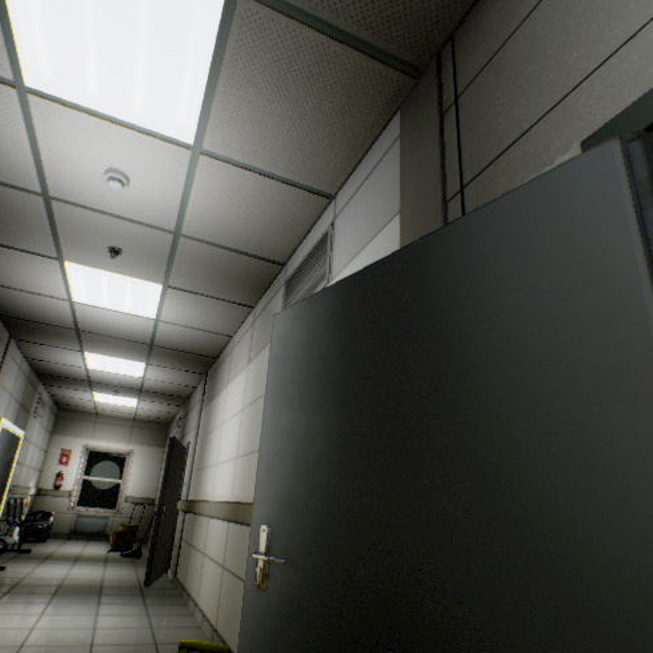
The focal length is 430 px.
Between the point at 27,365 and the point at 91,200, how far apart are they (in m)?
5.62

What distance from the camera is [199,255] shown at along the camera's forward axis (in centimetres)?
391

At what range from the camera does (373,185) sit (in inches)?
103

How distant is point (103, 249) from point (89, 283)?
80cm

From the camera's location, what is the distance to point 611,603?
0.80 metres

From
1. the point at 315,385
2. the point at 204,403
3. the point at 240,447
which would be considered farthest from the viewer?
the point at 204,403

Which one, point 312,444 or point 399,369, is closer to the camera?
point 399,369

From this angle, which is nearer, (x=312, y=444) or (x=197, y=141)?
(x=312, y=444)

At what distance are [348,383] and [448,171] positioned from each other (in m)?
1.05

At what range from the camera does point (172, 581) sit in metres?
5.91

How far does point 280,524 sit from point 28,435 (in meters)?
9.16

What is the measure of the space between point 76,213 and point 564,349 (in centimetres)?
366

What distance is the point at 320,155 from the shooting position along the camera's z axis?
282cm

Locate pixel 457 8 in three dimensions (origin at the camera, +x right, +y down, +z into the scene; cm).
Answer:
(56, -139, 206)

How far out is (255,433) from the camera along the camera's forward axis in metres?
3.73

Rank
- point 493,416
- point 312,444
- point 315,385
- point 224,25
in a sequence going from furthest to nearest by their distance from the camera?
point 224,25
point 315,385
point 312,444
point 493,416

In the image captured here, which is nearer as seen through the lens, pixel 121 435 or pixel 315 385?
pixel 315 385

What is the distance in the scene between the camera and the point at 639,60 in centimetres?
125

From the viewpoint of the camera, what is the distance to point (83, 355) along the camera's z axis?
6.75 m

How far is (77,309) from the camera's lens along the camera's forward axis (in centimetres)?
511

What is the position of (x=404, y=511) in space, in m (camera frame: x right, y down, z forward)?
(0.22, 0.53, 1.19)

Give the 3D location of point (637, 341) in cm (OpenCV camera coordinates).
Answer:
(63, 4, 93)

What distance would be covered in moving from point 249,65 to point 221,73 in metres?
0.16
